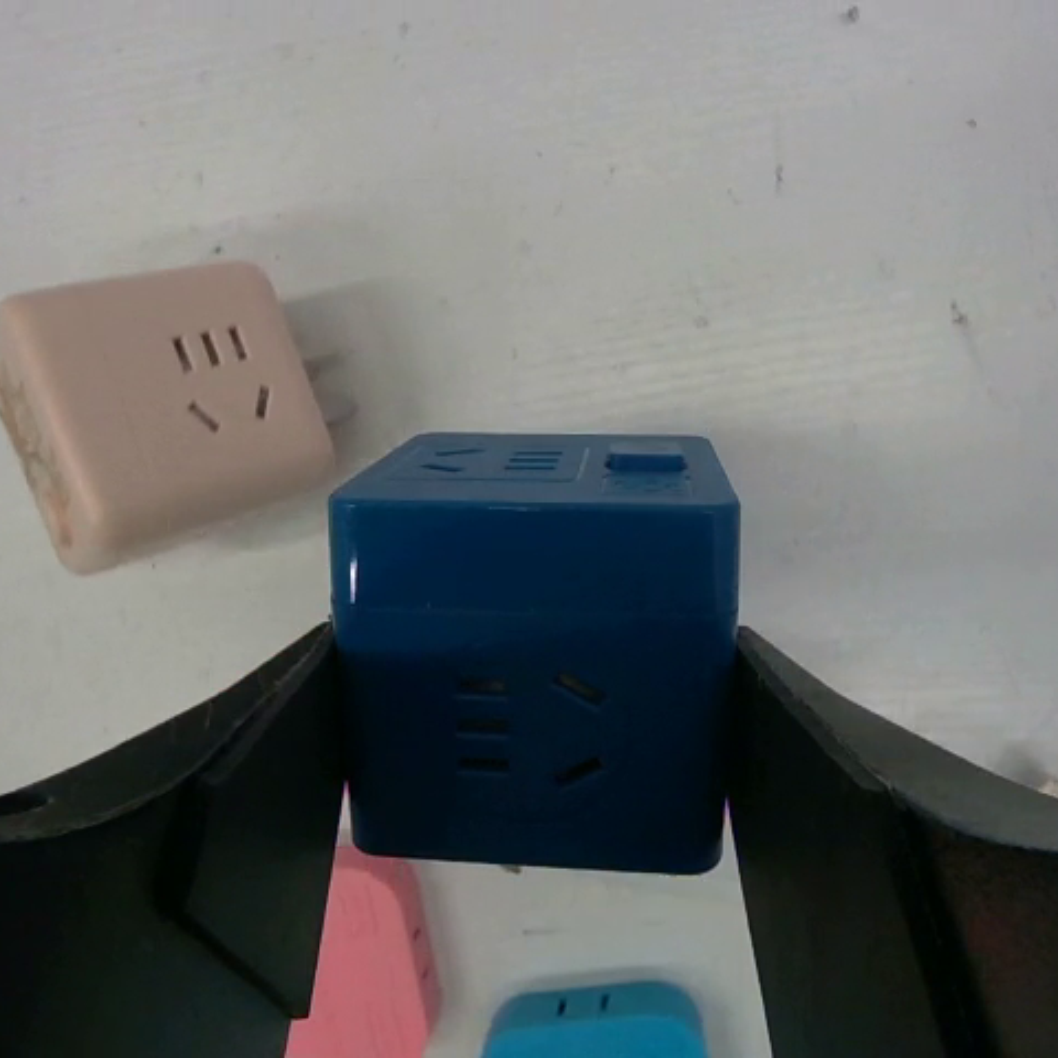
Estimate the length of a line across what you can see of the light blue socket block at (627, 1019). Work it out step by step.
True span ≈ 5.9 cm
Endpoints: (494, 1019), (699, 1019)
Span in pixels = 699 - 494 = 205 px
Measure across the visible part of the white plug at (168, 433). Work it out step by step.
True span ≈ 5.5 cm
Endpoints: (109, 280), (203, 525)
Span in pixels = sqrt((203 - 109)^2 + (525 - 280)^2) = 262 px
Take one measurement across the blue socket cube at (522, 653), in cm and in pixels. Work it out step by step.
True span ≈ 5.6 cm
Endpoints: (340, 653), (732, 653)
Span in pixels = 732 - 340 = 392 px
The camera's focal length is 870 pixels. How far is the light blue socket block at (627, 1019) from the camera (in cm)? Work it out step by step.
Distance from the camera = focal length * true span / span in pixels = 870 * 5.9 / 205 = 25.0 cm
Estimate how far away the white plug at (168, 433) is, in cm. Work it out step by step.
Distance from the camera = focal length * true span / span in pixels = 870 * 5.5 / 262 = 18.3 cm
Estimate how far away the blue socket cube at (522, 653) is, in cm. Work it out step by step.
Distance from the camera = focal length * true span / span in pixels = 870 * 5.6 / 392 = 12.4 cm
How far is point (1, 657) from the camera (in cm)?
26.3
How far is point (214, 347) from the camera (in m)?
0.19
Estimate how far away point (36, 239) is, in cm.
24.6
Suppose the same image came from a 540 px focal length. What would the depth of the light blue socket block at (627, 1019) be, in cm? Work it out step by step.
Distance from the camera = focal length * true span / span in pixels = 540 * 5.9 / 205 = 15.5 cm
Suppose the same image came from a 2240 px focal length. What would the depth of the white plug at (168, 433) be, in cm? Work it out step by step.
Distance from the camera = focal length * true span / span in pixels = 2240 * 5.5 / 262 = 47.0 cm
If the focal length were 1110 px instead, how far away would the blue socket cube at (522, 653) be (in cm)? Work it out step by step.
Distance from the camera = focal length * true span / span in pixels = 1110 * 5.6 / 392 = 15.9 cm
